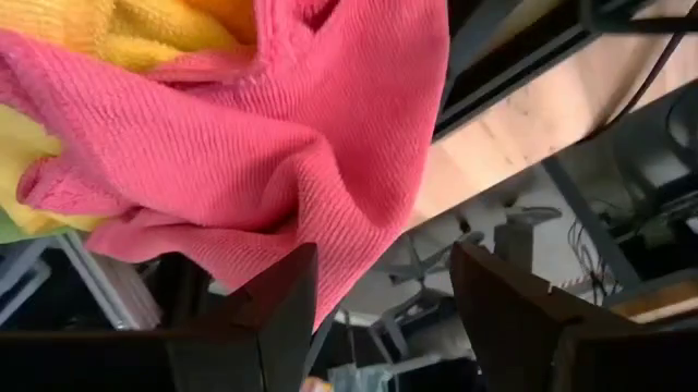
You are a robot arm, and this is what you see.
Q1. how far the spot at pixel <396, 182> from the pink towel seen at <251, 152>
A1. They're about 0.057 m apart.

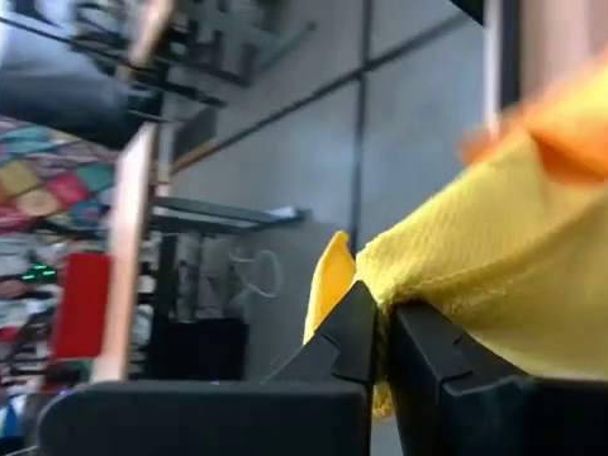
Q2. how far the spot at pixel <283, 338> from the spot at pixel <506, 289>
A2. They're about 2.431 m apart.

